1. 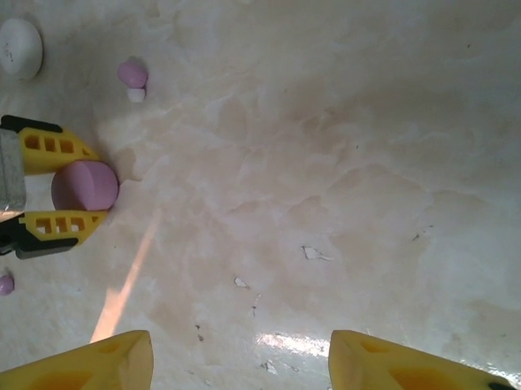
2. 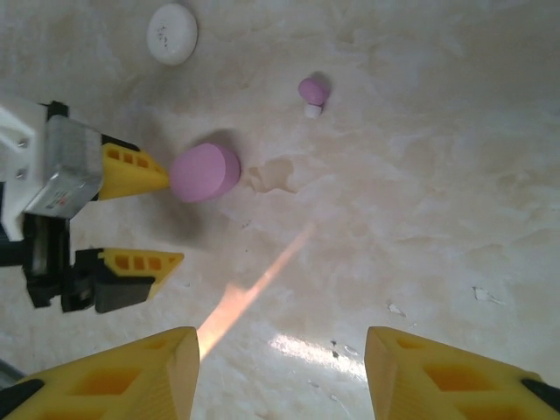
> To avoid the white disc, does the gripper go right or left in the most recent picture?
right
